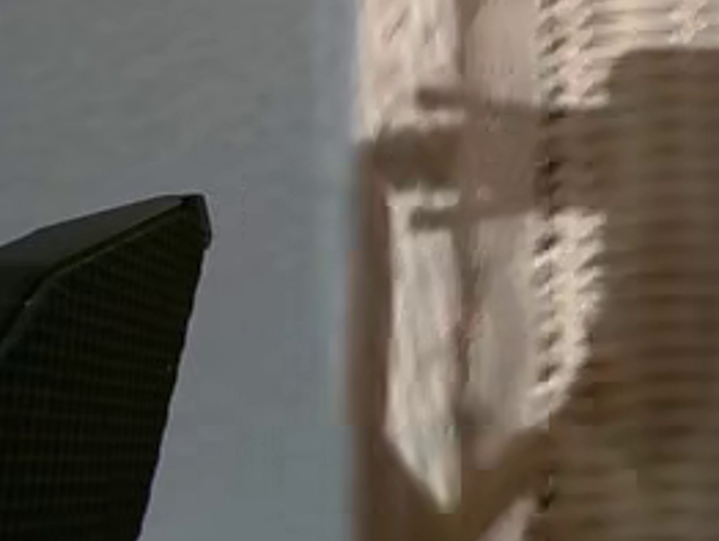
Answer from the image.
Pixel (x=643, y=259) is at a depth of 22 cm.
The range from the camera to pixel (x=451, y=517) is 17 cm.
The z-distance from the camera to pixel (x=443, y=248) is 17 cm.
